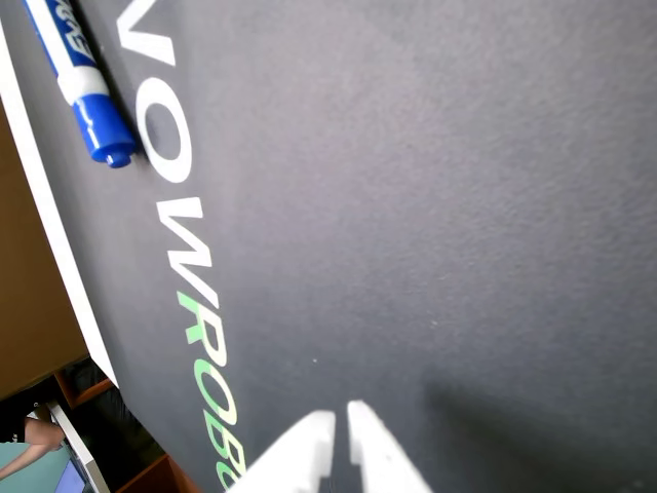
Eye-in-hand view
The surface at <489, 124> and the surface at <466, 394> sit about 6 centimeters from each other.
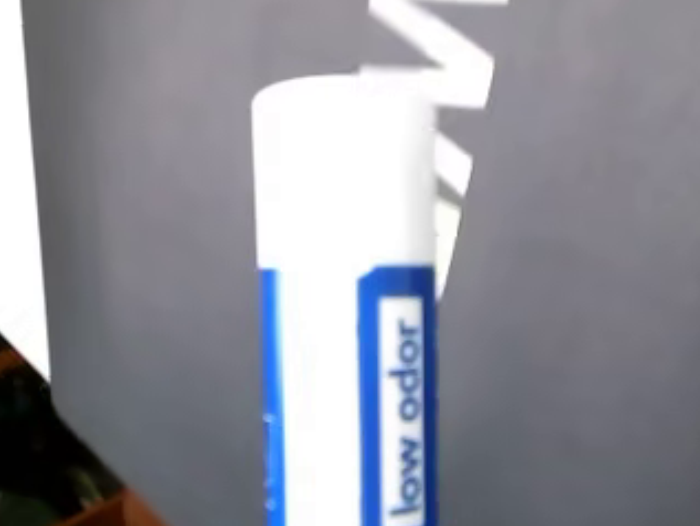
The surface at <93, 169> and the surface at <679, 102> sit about 22 centimeters from each other.
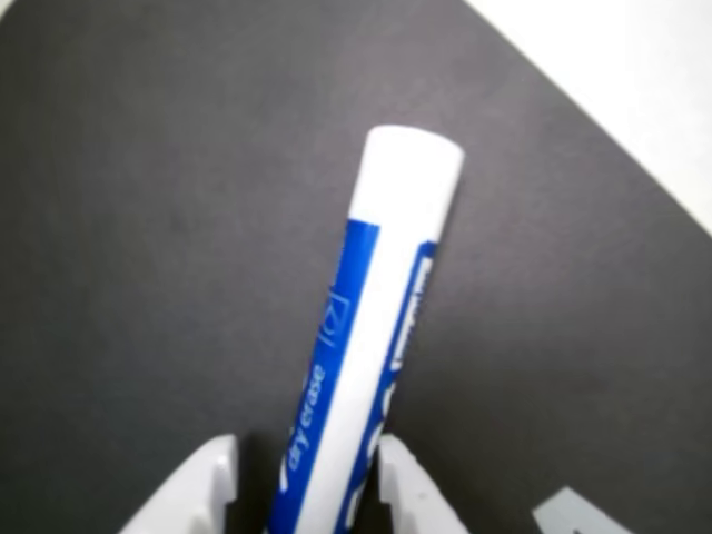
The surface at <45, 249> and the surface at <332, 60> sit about 8 centimeters from each other.
